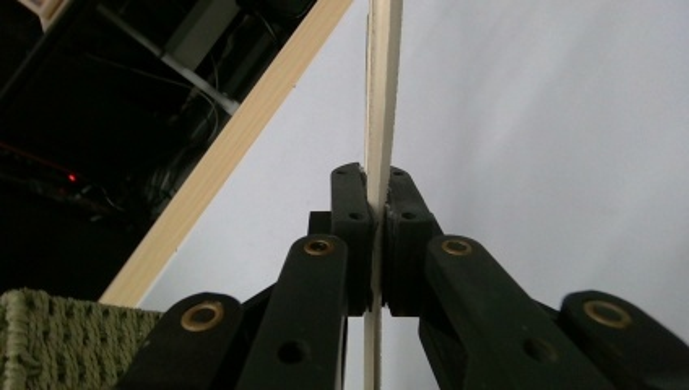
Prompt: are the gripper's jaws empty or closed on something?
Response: closed on something

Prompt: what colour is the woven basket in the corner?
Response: the woven basket is a dull green.

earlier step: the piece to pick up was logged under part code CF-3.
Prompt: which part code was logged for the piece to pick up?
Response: CF-3

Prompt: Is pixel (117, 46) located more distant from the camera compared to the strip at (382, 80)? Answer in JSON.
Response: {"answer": true}

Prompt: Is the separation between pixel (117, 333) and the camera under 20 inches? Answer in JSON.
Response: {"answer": true}

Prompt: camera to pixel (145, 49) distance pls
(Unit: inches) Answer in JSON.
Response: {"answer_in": 53.8}

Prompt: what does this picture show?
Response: a black robot gripper is holding a thin, pale flat piece on edge above a white surface with a light wood edge, with a green woven basket in the corner.

